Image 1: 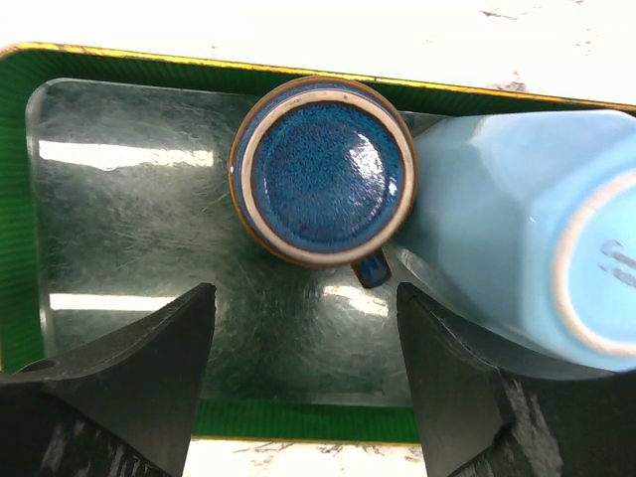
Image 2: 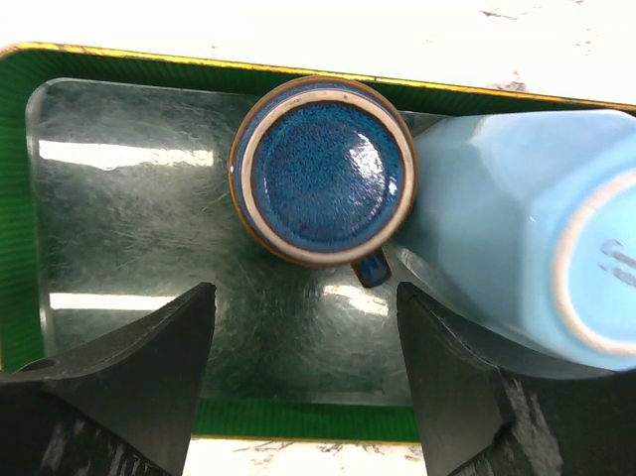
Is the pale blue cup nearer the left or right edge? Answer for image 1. Right
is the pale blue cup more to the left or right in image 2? Right
